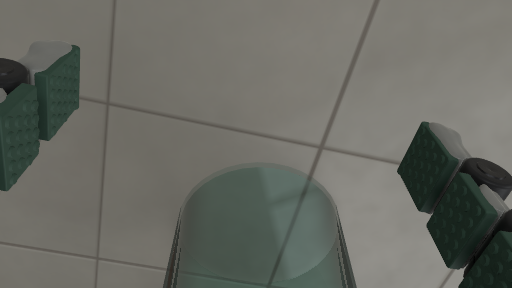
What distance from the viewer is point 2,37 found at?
0.388 meters

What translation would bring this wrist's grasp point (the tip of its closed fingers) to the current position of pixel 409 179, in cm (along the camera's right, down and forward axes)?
(5.5, 2.3, 0.2)

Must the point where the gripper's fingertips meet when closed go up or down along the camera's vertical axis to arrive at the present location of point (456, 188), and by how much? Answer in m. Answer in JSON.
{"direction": "down", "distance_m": 0.024}

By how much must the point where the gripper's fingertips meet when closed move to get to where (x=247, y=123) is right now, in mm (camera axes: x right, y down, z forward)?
(-7, -10, 286)

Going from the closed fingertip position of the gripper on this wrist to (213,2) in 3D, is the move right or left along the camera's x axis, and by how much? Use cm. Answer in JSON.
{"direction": "left", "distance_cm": 3.5}

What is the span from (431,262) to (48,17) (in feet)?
1.659

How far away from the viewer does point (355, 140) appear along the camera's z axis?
0.446 meters

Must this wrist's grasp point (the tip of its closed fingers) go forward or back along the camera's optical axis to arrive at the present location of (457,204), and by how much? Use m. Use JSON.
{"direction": "back", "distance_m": 0.027}

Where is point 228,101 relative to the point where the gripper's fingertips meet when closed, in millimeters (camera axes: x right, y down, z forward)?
(-26, -31, 273)

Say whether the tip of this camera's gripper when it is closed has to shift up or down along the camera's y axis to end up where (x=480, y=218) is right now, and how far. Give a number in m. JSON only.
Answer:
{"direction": "down", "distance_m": 0.030}

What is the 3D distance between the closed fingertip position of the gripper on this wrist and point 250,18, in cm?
25.1

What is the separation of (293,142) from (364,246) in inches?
6.93

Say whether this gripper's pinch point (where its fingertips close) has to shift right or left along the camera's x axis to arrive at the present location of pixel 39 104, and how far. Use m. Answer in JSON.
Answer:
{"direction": "left", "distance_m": 0.059}

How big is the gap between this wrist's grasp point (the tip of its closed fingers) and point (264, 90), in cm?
27.0

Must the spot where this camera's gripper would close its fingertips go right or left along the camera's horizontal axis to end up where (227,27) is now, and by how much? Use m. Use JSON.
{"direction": "left", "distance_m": 0.024}

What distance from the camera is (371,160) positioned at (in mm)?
459

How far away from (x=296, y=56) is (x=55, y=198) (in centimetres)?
31.1

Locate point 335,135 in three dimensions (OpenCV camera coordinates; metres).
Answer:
(0.082, -0.009, 0.443)

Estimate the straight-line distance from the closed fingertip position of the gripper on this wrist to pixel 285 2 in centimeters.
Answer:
25.1

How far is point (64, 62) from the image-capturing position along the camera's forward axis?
12.6cm
